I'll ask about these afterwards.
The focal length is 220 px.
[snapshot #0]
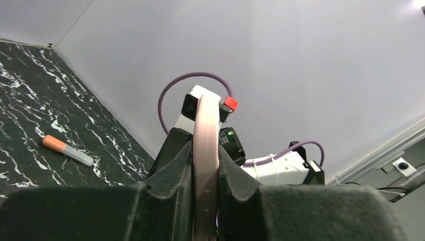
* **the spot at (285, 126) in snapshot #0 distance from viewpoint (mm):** 754
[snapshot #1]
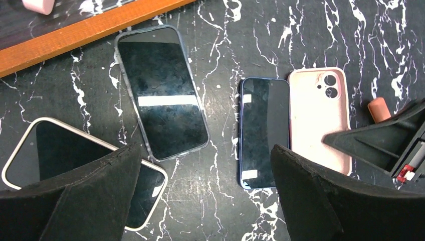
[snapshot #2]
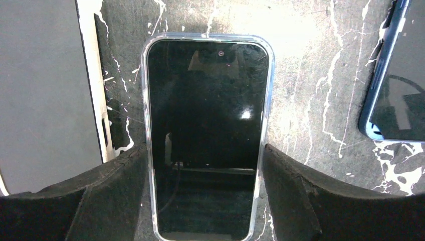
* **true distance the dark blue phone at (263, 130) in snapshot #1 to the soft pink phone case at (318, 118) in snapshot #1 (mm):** 93
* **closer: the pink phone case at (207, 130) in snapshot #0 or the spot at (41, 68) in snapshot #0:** pink phone case at (207, 130) in snapshot #0
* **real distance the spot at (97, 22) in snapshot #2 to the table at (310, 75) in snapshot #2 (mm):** 132
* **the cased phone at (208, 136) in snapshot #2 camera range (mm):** 139
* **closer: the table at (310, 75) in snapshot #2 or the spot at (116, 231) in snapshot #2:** spot at (116, 231) in snapshot #2
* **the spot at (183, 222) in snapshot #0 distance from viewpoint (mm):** 69
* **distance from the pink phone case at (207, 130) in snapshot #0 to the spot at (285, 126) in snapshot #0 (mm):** 700
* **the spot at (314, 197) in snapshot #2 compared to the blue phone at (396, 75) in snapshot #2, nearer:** spot at (314, 197) in snapshot #2
